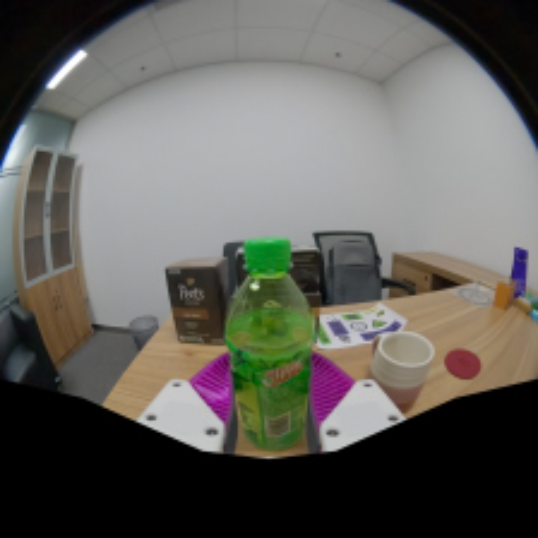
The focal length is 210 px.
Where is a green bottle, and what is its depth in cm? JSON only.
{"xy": [270, 330], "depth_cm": 9.5}
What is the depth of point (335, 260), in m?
1.111
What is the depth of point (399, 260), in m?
1.210
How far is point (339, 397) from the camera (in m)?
0.081
